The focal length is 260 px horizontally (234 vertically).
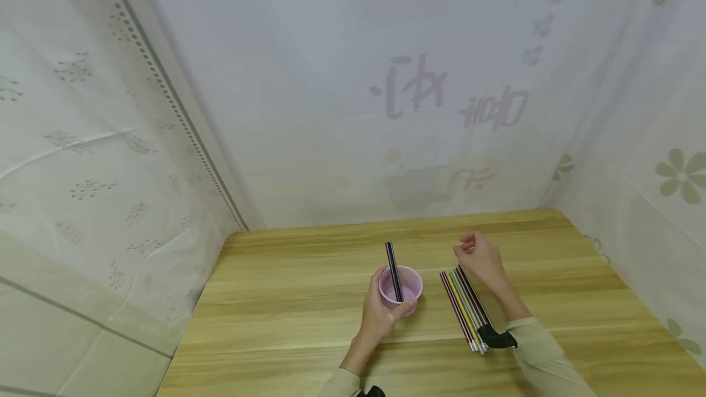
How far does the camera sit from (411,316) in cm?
57.2

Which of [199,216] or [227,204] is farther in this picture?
[227,204]

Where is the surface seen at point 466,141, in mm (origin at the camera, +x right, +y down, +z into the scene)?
(243, -143, 587)

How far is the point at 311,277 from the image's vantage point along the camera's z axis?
0.659m

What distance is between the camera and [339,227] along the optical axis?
75.8 cm

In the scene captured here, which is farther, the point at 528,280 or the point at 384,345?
the point at 528,280

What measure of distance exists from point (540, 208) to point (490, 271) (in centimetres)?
46.3

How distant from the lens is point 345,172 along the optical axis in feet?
1.985

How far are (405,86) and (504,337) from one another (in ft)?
1.671

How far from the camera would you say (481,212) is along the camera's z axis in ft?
2.523

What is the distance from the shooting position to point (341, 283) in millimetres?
644

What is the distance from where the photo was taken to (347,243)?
2.331 ft

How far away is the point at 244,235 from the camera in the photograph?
0.769 meters

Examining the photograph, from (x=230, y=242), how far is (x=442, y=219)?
62.4cm

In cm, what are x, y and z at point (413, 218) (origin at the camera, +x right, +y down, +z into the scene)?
(15.7, 6.7, 75.9)

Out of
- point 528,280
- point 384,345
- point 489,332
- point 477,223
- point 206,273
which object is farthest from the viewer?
point 477,223

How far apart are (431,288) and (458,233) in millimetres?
189

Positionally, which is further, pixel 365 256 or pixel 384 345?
pixel 365 256

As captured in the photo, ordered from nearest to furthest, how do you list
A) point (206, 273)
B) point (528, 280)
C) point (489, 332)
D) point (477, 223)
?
1. point (489, 332)
2. point (528, 280)
3. point (206, 273)
4. point (477, 223)

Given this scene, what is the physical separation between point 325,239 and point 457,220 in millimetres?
389

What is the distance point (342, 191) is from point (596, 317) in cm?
62.9

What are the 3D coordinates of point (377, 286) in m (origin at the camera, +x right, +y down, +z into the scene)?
(0.035, 0.199, 0.523)

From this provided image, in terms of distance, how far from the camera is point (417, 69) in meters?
0.460
